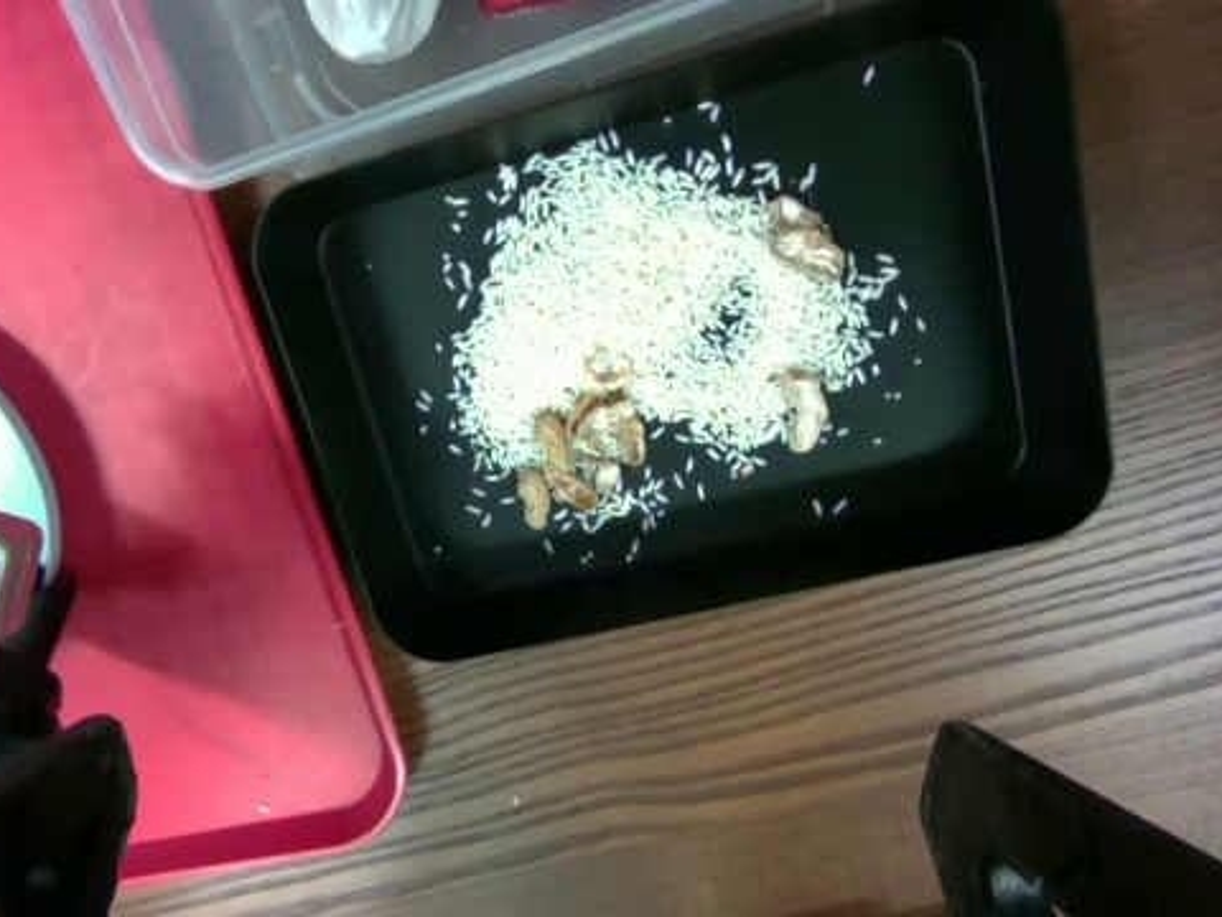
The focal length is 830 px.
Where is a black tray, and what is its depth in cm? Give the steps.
Pixel: (945, 156)
Opposite edges: (294, 410), (1086, 245)
Apparent size = √((1086 − 294)² + (410 − 245)²) = 809 px
True size ≈ 27.9 cm
Distance from the camera = focal length × true size / apparent size = 830 × 27.9 / 809 = 28.6 cm
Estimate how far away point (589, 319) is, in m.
0.318
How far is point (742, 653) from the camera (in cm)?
35.0
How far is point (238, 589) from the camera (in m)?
0.367
